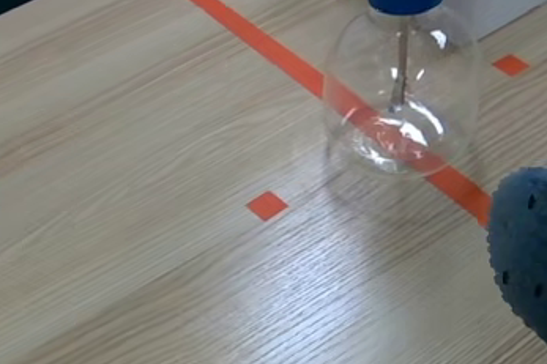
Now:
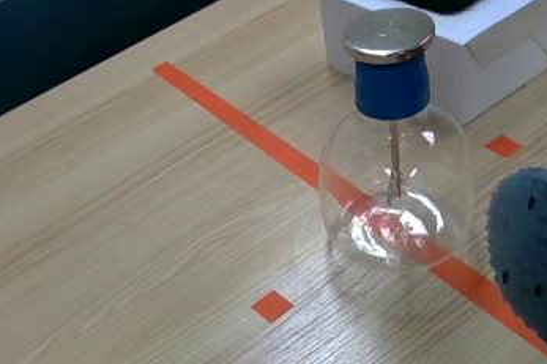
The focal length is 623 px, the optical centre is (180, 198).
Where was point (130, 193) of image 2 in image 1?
[130, 93]
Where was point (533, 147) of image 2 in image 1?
[541, 67]
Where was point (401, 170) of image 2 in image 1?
[406, 77]
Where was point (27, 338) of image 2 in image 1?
[21, 225]
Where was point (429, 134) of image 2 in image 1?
[440, 34]
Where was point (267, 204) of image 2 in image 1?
[268, 109]
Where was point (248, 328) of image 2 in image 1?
[241, 225]
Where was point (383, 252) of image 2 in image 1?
[381, 160]
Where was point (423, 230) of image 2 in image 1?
[422, 141]
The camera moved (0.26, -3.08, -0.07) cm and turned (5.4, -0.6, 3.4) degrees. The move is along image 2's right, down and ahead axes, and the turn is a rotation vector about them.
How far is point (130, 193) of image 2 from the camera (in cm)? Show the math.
In image 1: (130, 93)
Lens distortion: small
With the camera's turn undone = (130, 93) rotated by (-5.4, 0.6, -3.4) degrees = (133, 156)
Disparity in y = 156 - 193 = -37 px
Pixels from centre = 156 - 198 = -42 px
Depth = (focal length * move down - pixels from centre * move ahead) / disparity = (623 * (-3.08) - (-42) * (-0.07)) / (-37) = (-1918.84 - 2.94) / (-37) = -1921.78 / (-37) = 51.9 cm
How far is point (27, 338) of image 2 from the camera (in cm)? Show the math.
In image 1: (21, 225)
Lens distortion: small
With the camera's turn undone = (21, 225) rotated by (-5.4, 0.6, -3.4) degrees = (30, 293)
Disparity in y = 293 - 338 = -45 px
Pixels from centre = 293 - 198 = 95 px
Depth = (focal length * move down - pixels from centre * move ahead) / disparity = (623 * (-3.08) - 95 * (-0.07)) / (-45) = (-1918.84 - (-6.65)) / (-45) = -1912.19 / (-45) = 42.5 cm
